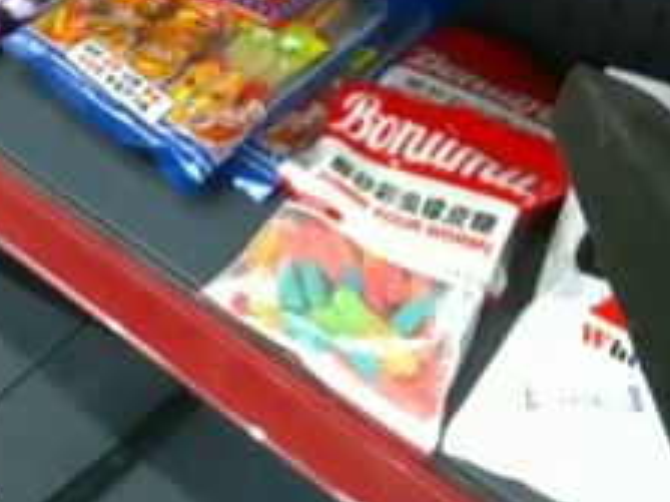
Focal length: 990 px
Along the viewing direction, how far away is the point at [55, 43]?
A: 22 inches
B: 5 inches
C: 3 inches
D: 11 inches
A
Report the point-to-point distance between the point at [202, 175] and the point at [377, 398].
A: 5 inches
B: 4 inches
A
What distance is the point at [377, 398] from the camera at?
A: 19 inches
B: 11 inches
A
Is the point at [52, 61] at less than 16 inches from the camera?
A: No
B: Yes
A
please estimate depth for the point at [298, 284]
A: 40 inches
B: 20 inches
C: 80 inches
B
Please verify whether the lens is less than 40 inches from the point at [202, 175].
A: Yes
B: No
A
